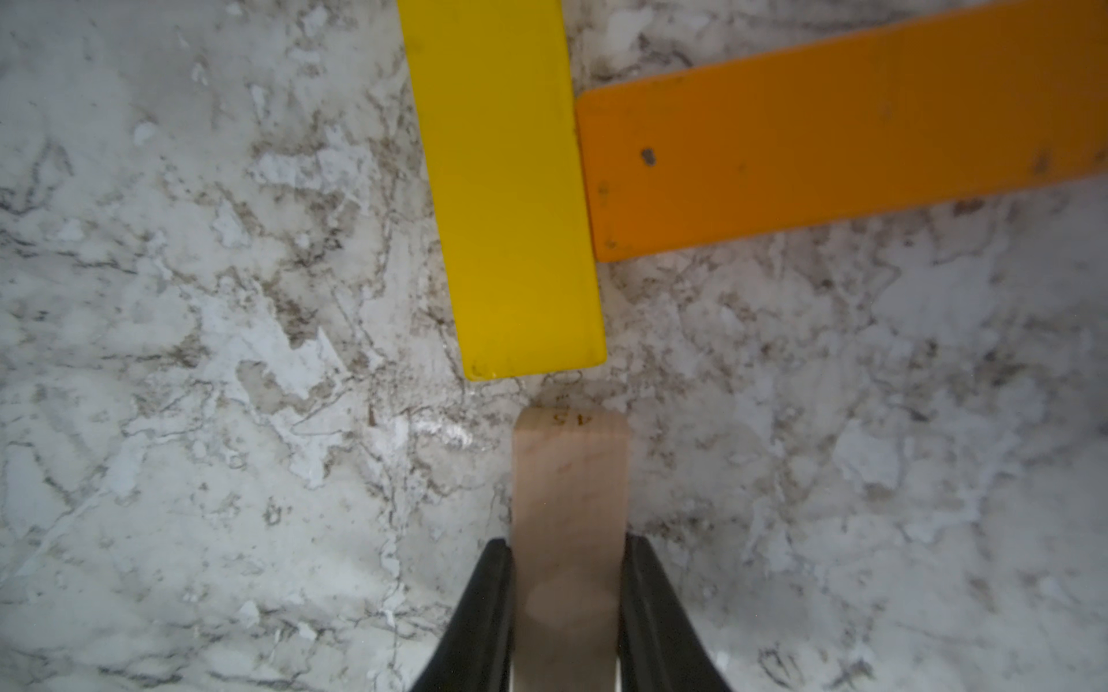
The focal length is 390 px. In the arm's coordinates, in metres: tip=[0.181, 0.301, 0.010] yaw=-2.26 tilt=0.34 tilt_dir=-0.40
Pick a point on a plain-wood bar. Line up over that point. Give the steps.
Plain-wood bar: at (570, 479)
Where the gripper would land: (559, 564)
Offset right in the picture: about 0.003 m
Offset up in the picture: about 0.026 m
Picture right, in the arm's axes = (cos(yaw), sin(yaw)) = (cos(-2.26), sin(-2.26)) = (-0.636, -0.772)
Picture up, in the arm's axes = (-sin(yaw), cos(yaw)) = (0.772, -0.636)
Move = offset right * picture right + offset up * picture up = 0.003 * (-0.636, -0.772) + 0.026 * (0.772, -0.636) = (0.018, -0.019) m
Goal = tip + move = (0.181, 0.301) + (0.018, -0.019) = (0.199, 0.282) m
Length of the move = sqrt(0.018^2 + (-0.019)^2) = 0.026 m
Lined up before the move (within 0.02 m)? 0.026 >= 0.02, so no
